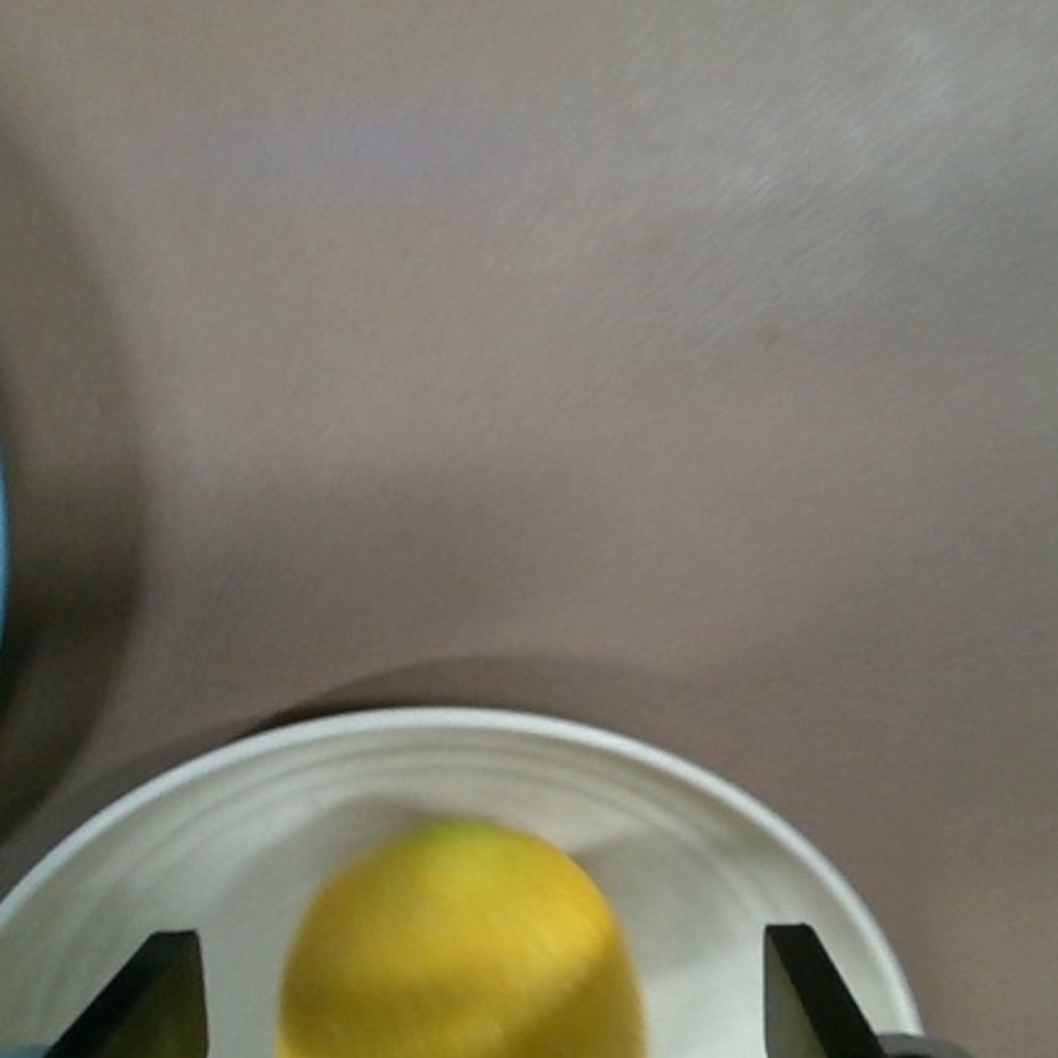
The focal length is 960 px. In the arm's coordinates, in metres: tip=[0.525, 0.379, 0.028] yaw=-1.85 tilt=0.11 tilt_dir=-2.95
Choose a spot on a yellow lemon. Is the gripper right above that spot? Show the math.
Yellow lemon: pixel (466, 995)
Where the gripper would land: (486, 940)
Error right in the picture ≈ -0.003 m
Error up in the picture ≈ -0.003 m
Picture right, in the arm's axes = (cos(yaw), sin(yaw)) = (cos(-1.85), sin(-1.85)) = (-0.276, -0.961)
Picture up, in the arm's axes = (-sin(yaw), cos(yaw)) = (0.961, -0.276)
Move = error right × picture right + error up × picture up = -0.003 × (-0.276, -0.961) + (-0.003) × (0.961, -0.276) = (-0.002, 0.004) m
Goal = tip + move = (0.525, 0.379) + (-0.002, 0.004) = (0.523, 0.383) m
Length of the move = √((-0.002)² + 0.004²) = 0.004 m
Lined up (within 0.02 m)? 0.004 < 0.02, so yes
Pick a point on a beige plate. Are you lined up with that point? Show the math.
Beige plate: pixel (741, 850)
Where the gripper would land: (486, 940)
Error right in the picture ≈ 0.050 m
Error up in the picture ≈ 0.005 m
Picture right, in the arm's axes = (cos(yaw), sin(yaw)) = (cos(-1.85), sin(-1.85)) = (-0.276, -0.961)
Picture up, in the arm's axes = (-sin(yaw), cos(yaw)) = (0.961, -0.276)
Move = error right × picture right + error up × picture up = 0.050 × (-0.276, -0.961) + 0.005 × (0.961, -0.276) = (-0.009, -0.049) m
Goal = tip + move = (0.525, 0.379) + (-0.009, -0.049) = (0.516, 0.330) m
Length of the move = √((-0.009)² + (-0.049)²) = 0.050 m
Lined up (within 0.02 m)? 0.050 ≥ 0.02, so no
